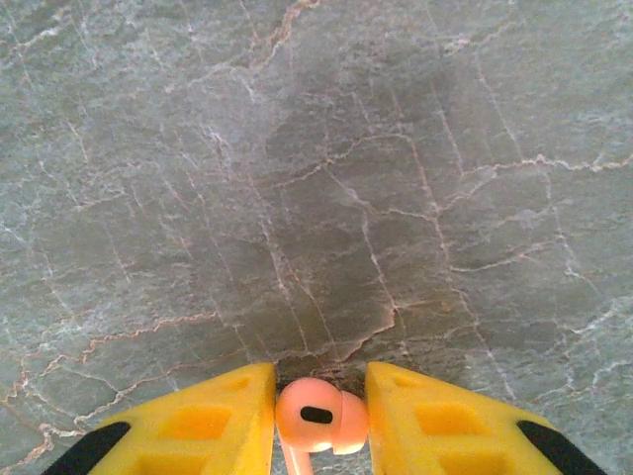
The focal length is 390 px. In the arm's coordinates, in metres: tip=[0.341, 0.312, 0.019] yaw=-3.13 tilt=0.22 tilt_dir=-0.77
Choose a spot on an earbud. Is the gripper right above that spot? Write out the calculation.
Earbud: pixel (315, 416)
Going straight down, the gripper lands at: (322, 379)
Offset right in the image ≈ 0.000 m
Offset up in the image ≈ -0.003 m
Image right, in the arm's axes = (cos(yaw), sin(yaw)) = (cos(-3.13), sin(-3.13)) = (-1.000, -0.012)
Image up, in the arm's axes = (-sin(yaw), cos(yaw)) = (0.012, -1.000)
Move = offset right × image right + offset up × image up = 0.000 × (-1.000, -0.012) + (-0.003) × (0.012, -1.000) = (0.000, 0.003) m
Target = tip + move = (0.341, 0.312) + (0.000, 0.003) = (0.341, 0.315) m
Length of the move = √(0.000² + 0.003²) = 0.003 m
Lined up (within 0.02 m)? 0.003 < 0.02, so yes
